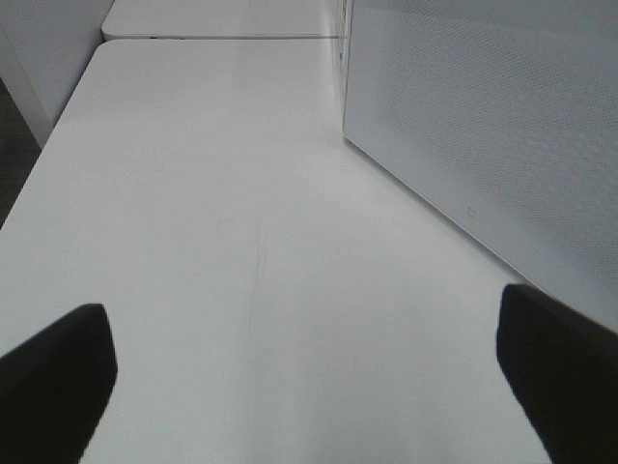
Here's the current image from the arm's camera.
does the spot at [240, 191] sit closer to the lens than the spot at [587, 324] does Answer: no
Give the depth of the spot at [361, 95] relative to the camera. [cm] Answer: around 48.3 centimeters
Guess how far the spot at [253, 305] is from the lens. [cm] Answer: around 41.1 centimeters
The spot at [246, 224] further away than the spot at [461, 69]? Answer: yes
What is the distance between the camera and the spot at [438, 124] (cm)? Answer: around 41.5 centimeters
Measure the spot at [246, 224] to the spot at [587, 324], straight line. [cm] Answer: around 39.2 centimeters
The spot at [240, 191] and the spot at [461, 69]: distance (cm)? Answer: around 24.6 centimeters
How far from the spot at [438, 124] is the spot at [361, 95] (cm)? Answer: around 9.9 centimeters
